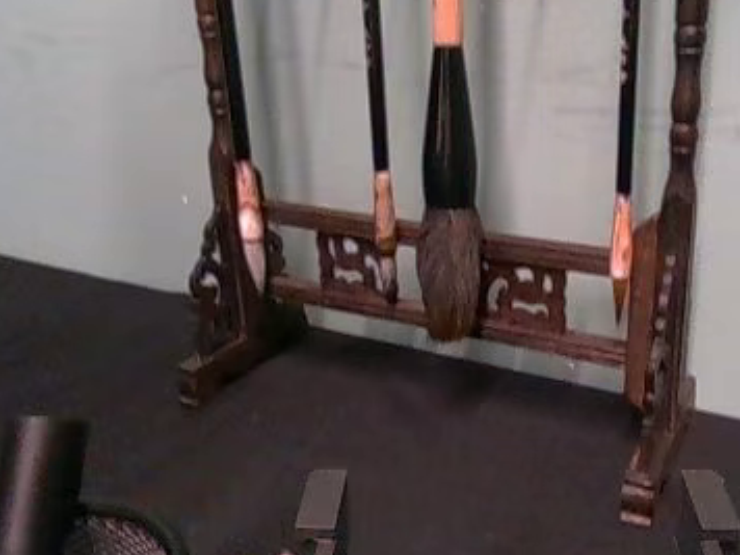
**how far away is the spot at (x=635, y=267) from the camera in this shot
Use centimeters. No need to be exact. Digits only.**
35

**Give the range difference of the spot at (x=520, y=352) relative to the spot at (x=736, y=393). Use centimeters. No need to be exact. Digits only.**
7

**Which of these is closer to the viewer: the spot at (x=657, y=508) or the spot at (x=69, y=275)?**
spot at (x=657, y=508)

**Is the spot at (x=354, y=308) nearer to the camera than the spot at (x=57, y=277), or the other way round?**
spot at (x=354, y=308)

**Tell me the distance between the spot at (x=635, y=267) and the spot at (x=69, y=275). Use centimeters. No need to be exact. Digits only.**
48

**how far is the spot at (x=354, y=308) from the spot at (x=520, y=352) in real life
Use centimeters. No need to be exact. Digits only.**
10

